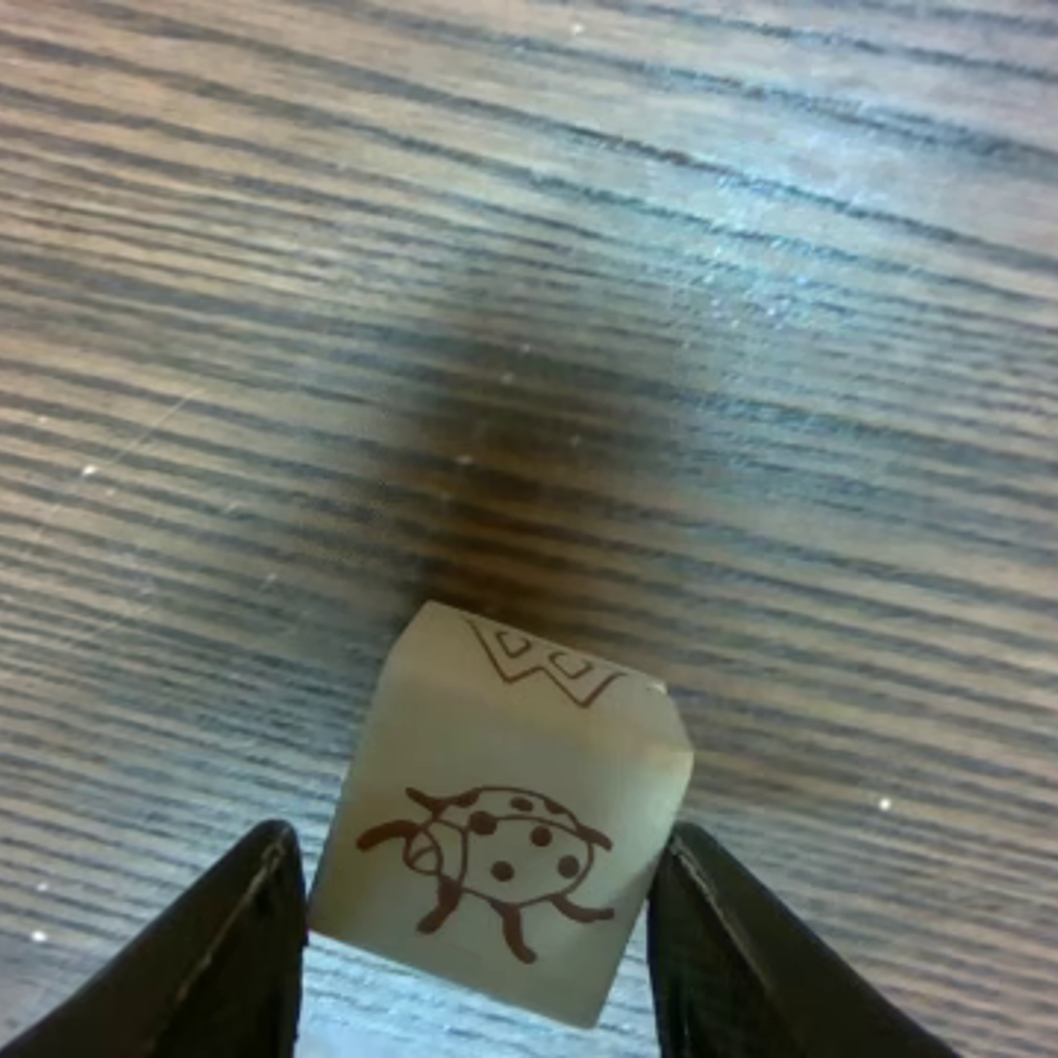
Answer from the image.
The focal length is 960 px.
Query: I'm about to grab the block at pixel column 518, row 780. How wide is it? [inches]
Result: Close to 1.2 inches.
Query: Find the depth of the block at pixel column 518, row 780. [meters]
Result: Roughly 0.088 meters.
